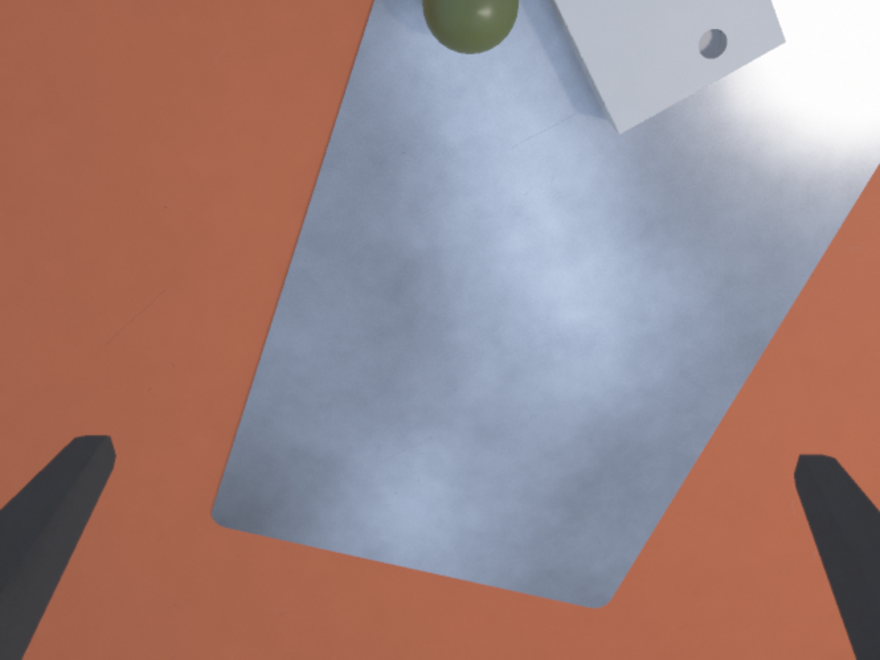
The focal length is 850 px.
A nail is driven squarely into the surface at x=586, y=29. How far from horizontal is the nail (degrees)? Around 90°.
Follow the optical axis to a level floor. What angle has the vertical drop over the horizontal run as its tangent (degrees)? Around 60°.
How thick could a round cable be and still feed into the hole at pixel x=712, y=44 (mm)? Around 13 millimeters.
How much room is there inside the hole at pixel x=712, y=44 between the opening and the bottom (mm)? Around 8 millimeters.
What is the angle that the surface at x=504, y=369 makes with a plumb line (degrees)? Around 90°.
